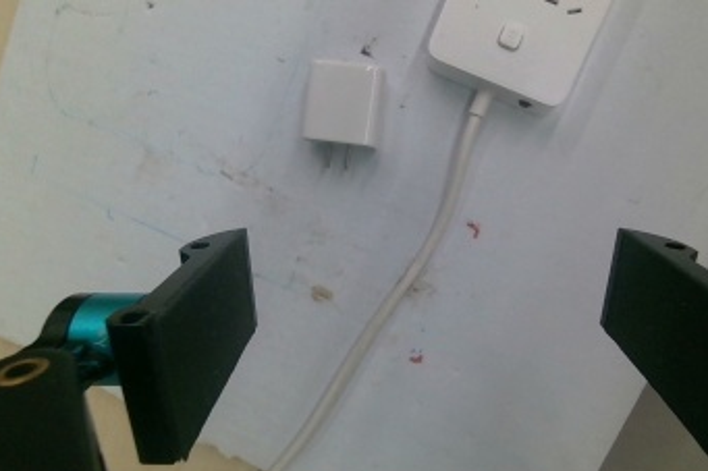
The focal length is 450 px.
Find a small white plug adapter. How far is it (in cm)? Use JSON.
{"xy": [343, 98], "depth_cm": 27.7}
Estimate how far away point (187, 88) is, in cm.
31.2
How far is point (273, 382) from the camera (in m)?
0.328
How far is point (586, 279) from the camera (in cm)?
29.5
